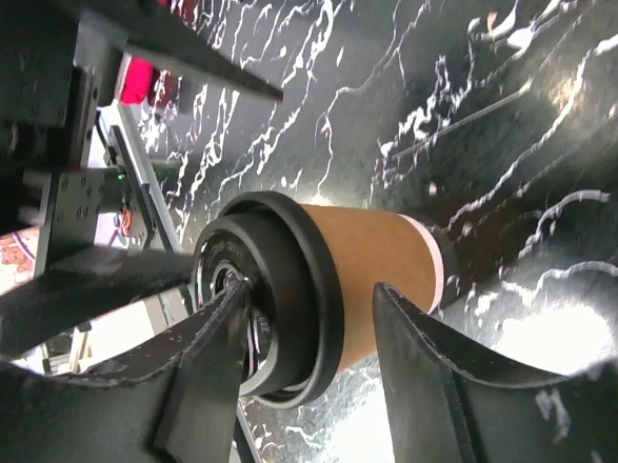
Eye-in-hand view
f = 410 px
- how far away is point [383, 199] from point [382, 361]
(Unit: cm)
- 12.2 centimeters
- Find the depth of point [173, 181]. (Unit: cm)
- 46.6 centimeters
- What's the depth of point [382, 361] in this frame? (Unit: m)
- 0.126 meters
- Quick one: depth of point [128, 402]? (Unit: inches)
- 2.1 inches
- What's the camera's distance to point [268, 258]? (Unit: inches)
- 5.5 inches
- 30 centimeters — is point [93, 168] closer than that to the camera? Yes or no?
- yes
